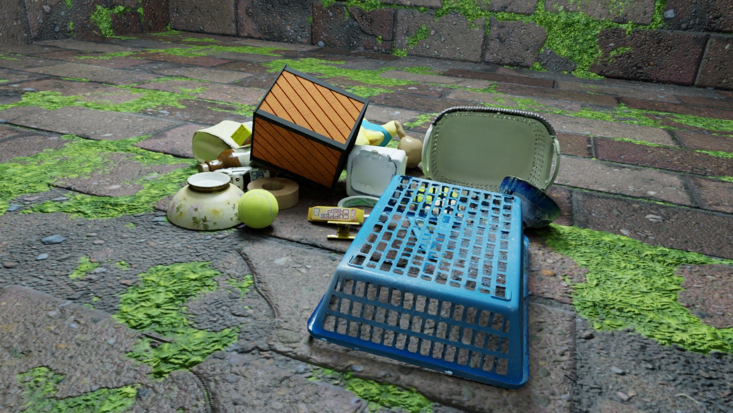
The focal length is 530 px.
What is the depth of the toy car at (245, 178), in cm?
99.4
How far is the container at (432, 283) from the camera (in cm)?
71.7
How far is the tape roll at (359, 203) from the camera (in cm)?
94.1
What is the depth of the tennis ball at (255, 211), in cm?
86.1
